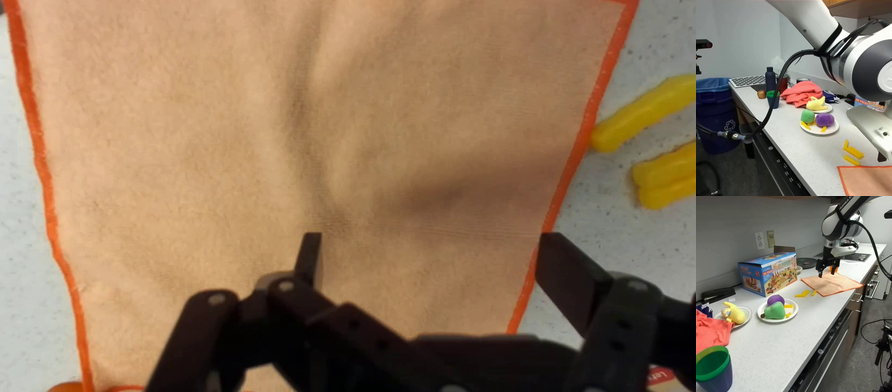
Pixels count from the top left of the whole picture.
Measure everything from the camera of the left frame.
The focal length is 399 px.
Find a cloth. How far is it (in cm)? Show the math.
Location: (180, 163)
Endpoints: (52, 195), (554, 195)
Span in the image = 554 - 52 = 502 px
Physical span ≈ 26.7 cm
Distance = focal length * physical span / span in the image = 399 * 26.7 / 502 = 21.2 cm
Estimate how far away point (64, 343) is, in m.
0.253
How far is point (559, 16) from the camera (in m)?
0.179
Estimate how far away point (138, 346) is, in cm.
25.5
